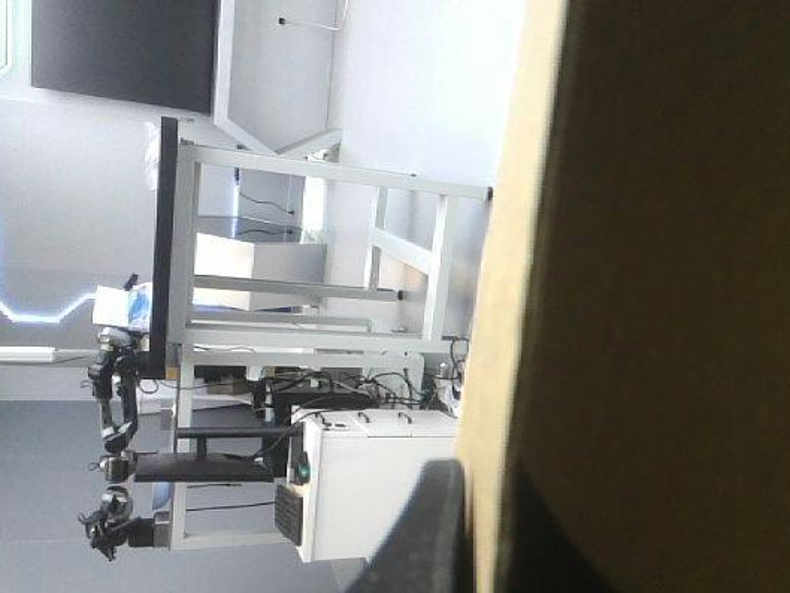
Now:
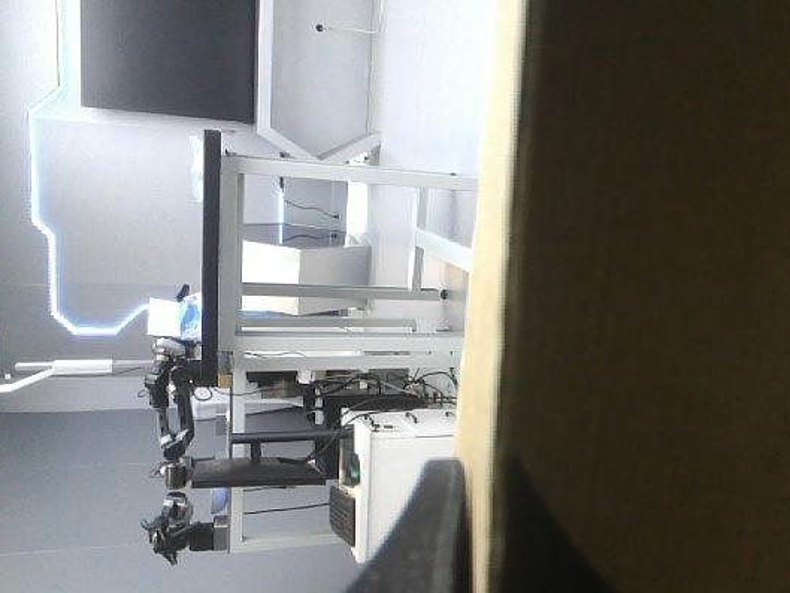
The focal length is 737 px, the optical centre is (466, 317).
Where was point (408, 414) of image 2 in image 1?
[360, 414]
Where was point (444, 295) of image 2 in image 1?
[400, 295]
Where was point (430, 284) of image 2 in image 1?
[387, 284]
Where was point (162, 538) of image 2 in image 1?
[100, 533]
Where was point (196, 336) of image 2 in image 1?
[144, 327]
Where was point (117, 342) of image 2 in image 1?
[58, 331]
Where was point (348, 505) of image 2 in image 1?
[295, 504]
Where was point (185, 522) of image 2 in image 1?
[125, 517]
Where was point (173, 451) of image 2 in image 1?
[115, 444]
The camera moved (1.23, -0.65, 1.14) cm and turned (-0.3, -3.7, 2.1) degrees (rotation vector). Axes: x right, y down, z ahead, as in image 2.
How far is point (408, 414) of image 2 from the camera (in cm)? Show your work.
Same point in image 1: (360, 414)
Lens distortion: small
Corrected for the turn = (360, 414) rotated by (0.3, 3.7, -2.1) degrees = (412, 412)
Parallax in x = 412 − 408 = 4 px, too small to triangulate
Depth ≈ 288.1 cm
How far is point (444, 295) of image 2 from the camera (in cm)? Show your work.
Same point in image 1: (400, 295)
Lens distortion: small
Corrected for the turn = (400, 295) rotated by (0.3, 3.7, -2.1) degrees = (447, 293)
Parallax in x = 447 − 444 = 3 px, too small to triangulate
Depth ≈ 355.0 cm
